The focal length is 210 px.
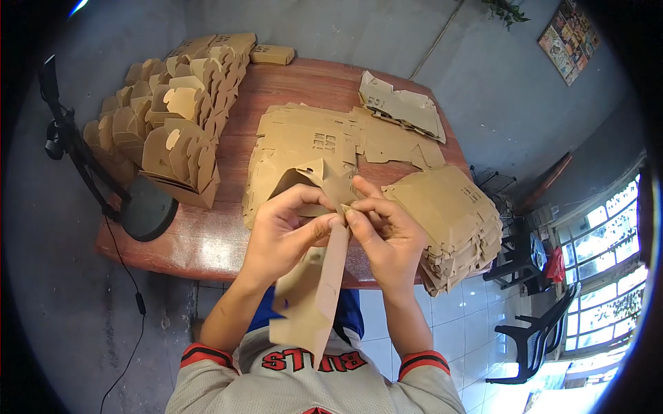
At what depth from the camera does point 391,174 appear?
1.637 feet

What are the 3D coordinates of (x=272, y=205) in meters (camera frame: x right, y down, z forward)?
(-0.056, -0.010, 0.200)

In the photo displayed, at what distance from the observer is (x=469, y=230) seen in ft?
1.23

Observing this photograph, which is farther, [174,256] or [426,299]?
[426,299]

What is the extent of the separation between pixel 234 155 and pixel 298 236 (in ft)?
1.12

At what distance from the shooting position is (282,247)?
0.654ft

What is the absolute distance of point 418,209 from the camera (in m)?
0.39

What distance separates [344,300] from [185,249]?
41.3 cm

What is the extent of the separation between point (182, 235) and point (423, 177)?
0.54m

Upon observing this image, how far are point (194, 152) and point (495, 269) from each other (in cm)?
183.7

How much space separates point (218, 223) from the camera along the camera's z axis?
1.234ft

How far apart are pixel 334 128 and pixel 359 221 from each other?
13.90 inches

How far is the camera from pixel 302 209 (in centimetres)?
23.7

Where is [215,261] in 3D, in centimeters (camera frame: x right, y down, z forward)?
(-21.2, 8.6, 34.7)

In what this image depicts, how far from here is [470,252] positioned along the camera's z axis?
1.292ft

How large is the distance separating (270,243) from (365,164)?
0.36 meters

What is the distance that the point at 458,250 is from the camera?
14.43 inches

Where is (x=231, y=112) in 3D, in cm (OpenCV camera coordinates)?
(-27.1, -28.3, 49.1)

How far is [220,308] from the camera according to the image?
242 mm
